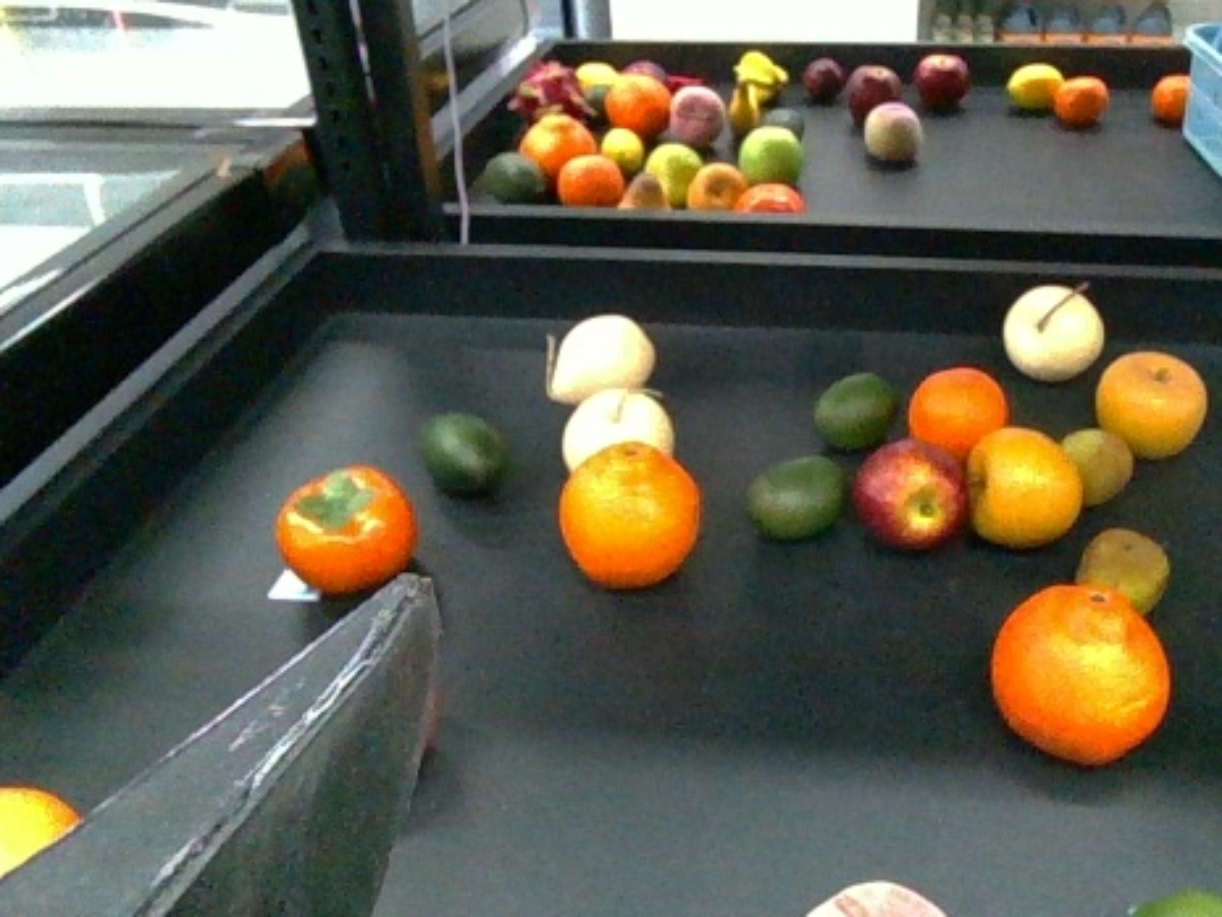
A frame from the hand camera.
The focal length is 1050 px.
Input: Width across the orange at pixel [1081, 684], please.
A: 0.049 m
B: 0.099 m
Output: B
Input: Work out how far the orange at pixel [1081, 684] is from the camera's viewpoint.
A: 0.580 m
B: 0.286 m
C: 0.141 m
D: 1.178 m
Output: A
